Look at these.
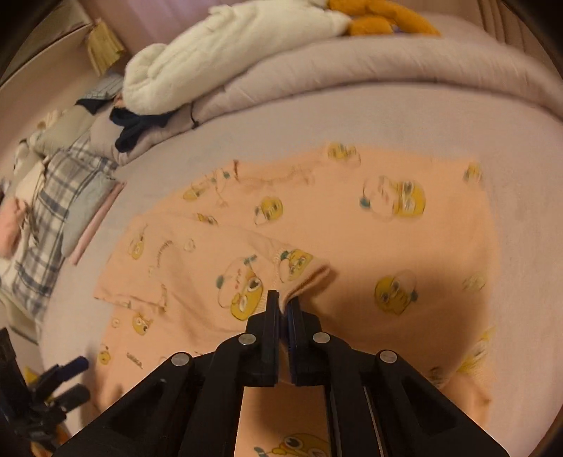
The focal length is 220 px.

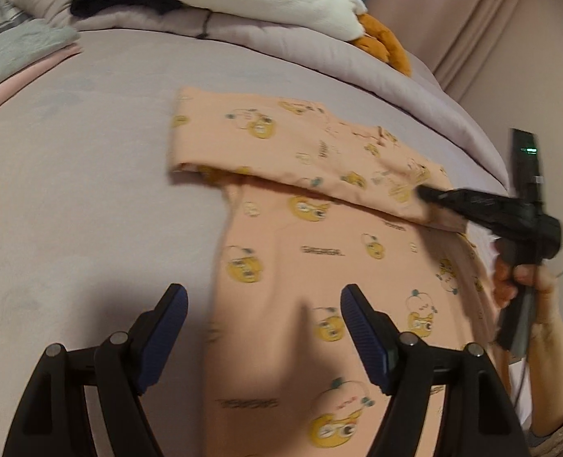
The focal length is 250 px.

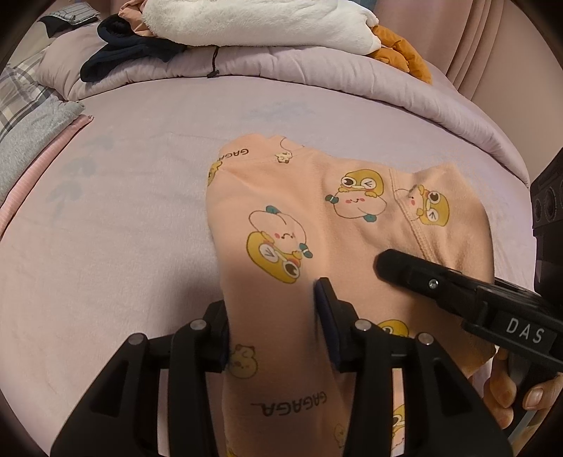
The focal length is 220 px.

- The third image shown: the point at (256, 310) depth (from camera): 8.0 cm.
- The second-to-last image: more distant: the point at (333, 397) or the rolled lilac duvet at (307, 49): The rolled lilac duvet at (307, 49).
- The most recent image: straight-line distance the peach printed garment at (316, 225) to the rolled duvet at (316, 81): 31.2 cm.
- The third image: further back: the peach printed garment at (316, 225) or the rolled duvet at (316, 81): The rolled duvet.
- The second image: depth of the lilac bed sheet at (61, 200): 11.5 cm.
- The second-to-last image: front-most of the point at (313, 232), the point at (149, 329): The point at (149, 329).
